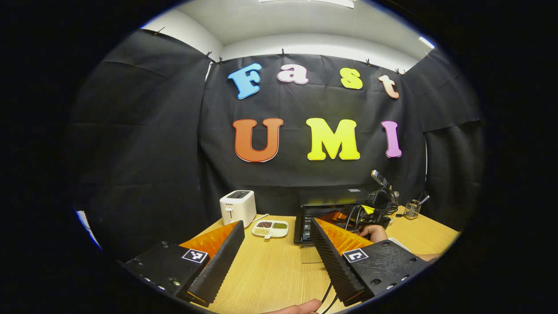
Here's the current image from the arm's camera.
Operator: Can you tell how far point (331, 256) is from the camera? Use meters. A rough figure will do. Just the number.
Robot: 0.07
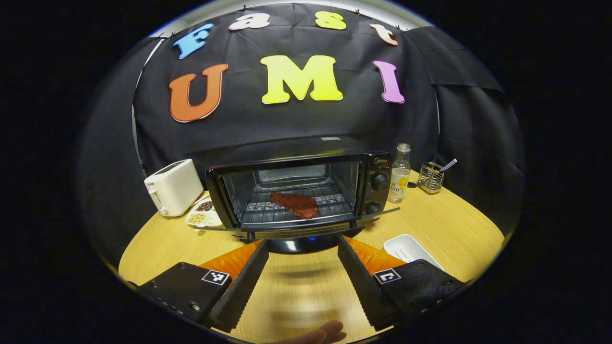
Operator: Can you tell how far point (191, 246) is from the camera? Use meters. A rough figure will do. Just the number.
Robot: 0.25
